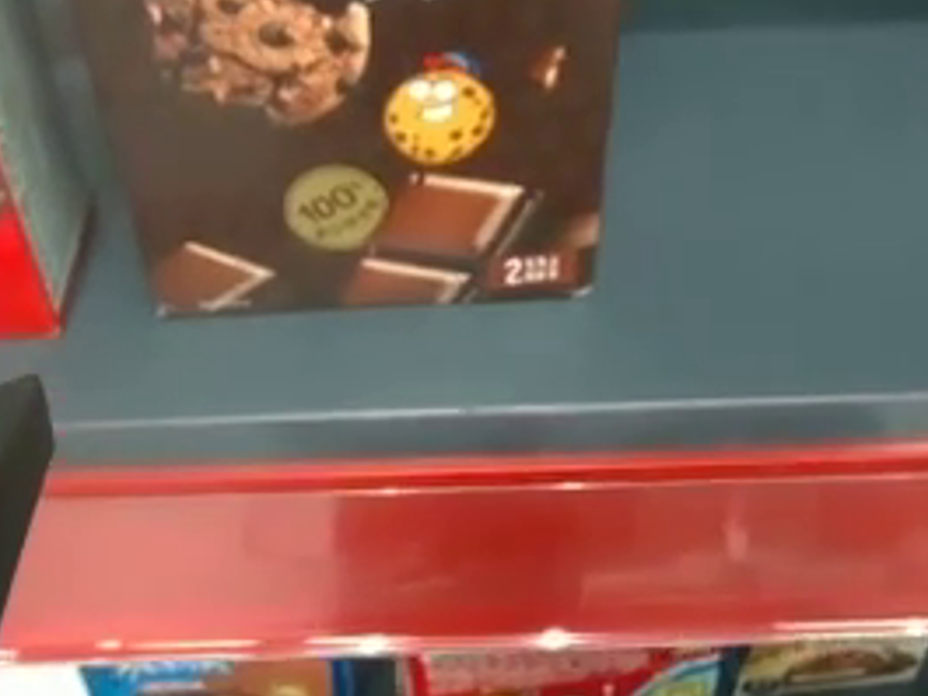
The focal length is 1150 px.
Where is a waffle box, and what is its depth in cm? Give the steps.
Location: (351, 1)
Opposite edges: (99, 83), (611, 83)
Size in the image = 611 - 99 = 512 px
Actual size ≈ 8.3 cm
Depth = focal length * actual size / size in the image = 1150 * 8.3 / 512 = 18.6 cm
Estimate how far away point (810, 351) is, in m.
0.21
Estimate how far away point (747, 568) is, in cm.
20.5
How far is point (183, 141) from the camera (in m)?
0.20
